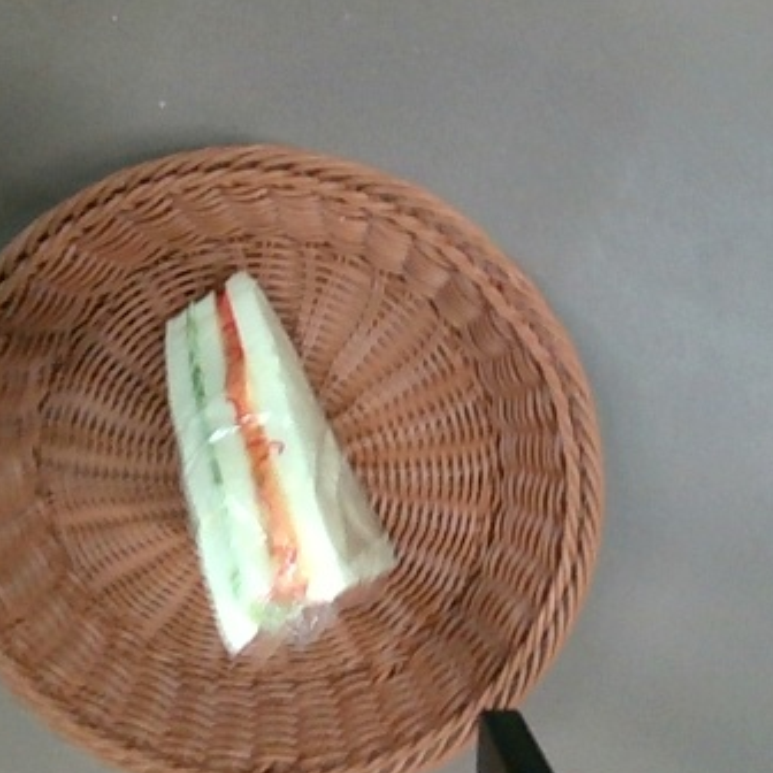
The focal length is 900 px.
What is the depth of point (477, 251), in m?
0.354
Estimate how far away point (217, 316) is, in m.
0.374
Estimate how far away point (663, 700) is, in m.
0.449
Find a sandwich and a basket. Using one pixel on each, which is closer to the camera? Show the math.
Sandwich: at (256, 465), depth ≈ 33.0 cm
Basket: at (47, 500), depth ≈ 42.7 cm
Compare the depths: 33.0 < 42.7
Closer: sandwich
